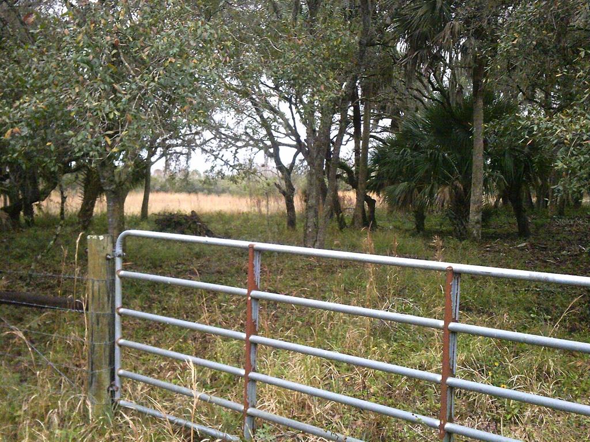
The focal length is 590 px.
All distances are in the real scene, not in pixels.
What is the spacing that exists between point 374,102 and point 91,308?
1218cm

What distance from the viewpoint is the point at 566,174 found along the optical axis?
301 inches

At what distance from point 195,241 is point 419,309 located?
362 centimetres

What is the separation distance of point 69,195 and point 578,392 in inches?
673

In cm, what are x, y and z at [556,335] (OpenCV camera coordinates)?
(271, 118, 610)

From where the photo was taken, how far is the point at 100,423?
12.8ft

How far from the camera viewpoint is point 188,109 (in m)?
6.27

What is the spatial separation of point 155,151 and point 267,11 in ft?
11.8

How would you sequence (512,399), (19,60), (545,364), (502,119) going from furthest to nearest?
1. (502,119)
2. (19,60)
3. (545,364)
4. (512,399)

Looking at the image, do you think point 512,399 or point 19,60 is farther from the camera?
point 19,60

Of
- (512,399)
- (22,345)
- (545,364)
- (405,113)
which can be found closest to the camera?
(512,399)

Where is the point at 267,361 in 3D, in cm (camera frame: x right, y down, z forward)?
(-24, 120, 504)

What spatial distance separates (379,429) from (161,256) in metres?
7.25

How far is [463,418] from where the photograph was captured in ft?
14.6

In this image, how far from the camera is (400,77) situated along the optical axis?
1445 cm

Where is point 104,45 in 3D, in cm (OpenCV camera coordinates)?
(-192, -177, 595)

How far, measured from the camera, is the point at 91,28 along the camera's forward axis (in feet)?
19.5

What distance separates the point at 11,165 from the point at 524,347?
8162 millimetres

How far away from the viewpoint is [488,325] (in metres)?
6.43

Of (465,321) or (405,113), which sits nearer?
(465,321)

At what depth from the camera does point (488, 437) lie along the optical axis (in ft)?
9.04

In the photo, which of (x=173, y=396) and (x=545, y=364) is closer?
(x=173, y=396)

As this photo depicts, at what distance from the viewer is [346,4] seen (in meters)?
11.4
